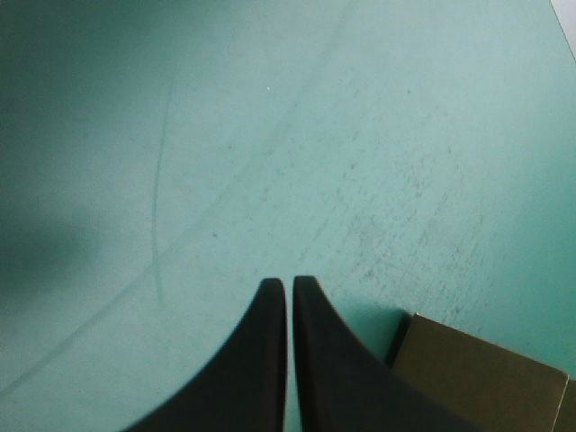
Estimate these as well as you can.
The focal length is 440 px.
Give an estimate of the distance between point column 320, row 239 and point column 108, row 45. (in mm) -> Around 171 mm.
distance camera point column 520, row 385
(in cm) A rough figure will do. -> Around 27 cm.
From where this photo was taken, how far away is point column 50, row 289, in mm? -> Around 204 mm.
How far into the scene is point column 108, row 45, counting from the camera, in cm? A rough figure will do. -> Around 22 cm.
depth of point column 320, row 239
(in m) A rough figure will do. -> Around 0.30 m.
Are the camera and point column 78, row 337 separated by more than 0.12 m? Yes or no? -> Yes.
